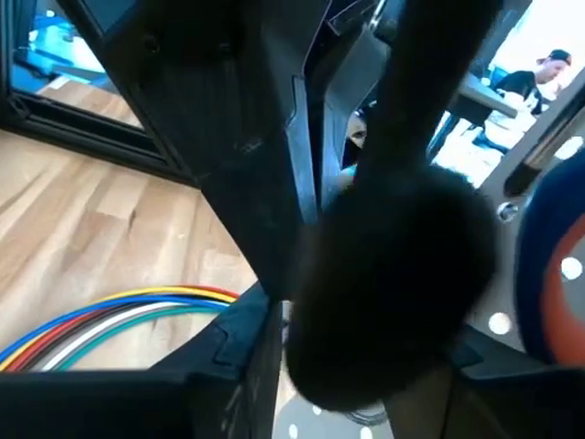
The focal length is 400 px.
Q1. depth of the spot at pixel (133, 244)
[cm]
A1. 39.2 cm.

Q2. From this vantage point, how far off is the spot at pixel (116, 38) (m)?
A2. 0.092 m.

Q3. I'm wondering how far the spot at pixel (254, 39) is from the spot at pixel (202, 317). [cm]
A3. 30.9 cm.

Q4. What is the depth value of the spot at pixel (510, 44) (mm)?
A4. 3104 mm.

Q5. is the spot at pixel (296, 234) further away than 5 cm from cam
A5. Yes.

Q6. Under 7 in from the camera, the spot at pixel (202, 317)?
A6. No.

